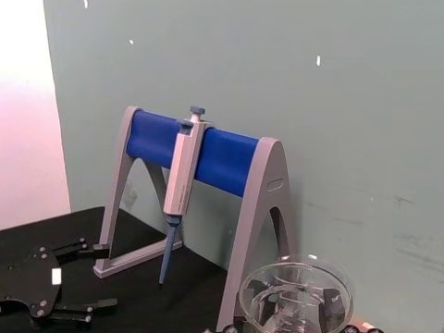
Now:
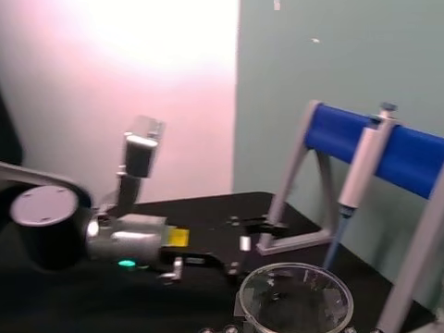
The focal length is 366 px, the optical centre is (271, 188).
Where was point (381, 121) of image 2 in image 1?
[192, 126]
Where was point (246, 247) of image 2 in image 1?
[57, 280]
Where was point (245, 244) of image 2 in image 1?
[56, 277]
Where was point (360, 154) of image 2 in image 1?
[176, 160]
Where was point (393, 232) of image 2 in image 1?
[231, 229]
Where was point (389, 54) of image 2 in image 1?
[202, 55]
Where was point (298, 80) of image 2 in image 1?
[120, 84]
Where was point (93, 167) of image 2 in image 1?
out of view
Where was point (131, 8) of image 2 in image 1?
out of view
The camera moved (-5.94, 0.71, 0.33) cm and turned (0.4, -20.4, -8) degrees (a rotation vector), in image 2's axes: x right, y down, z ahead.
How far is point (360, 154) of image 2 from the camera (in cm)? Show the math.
Match in image 1: (176, 160)
Lens distortion: small
Corrected for the turn = (176, 160) rotated by (-0.4, 20.4, 8) degrees = (313, 160)
Parallax in x = 313 - 360 = -47 px
Pixels from centre = 313 - 271 = 42 px
Depth = (focal length * move right - pixels from centre * move ahead) / parallax = (366 * (-5.94) - 42 * 0.33) / (-47) = (-2174.04 - 13.86) / (-47) = -2187.9 / (-47) = 46.6 cm
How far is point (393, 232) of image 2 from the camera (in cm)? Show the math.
Match in image 1: (231, 229)
Lens distortion: small
Corrected for the turn = (231, 229) rotated by (-0.4, 20.4, 8) degrees = (357, 236)
Parallax in x = 357 - 393 = -36 px
Pixels from centre = 357 - 271 = 86 px
Depth = (focal length * move right - pixels from centre * move ahead) / parallax = (366 * (-5.94) - 86 * 0.33) / (-36) = (-2174.04 - 28.38) / (-36) = -2202.42 / (-36) = 61.2 cm
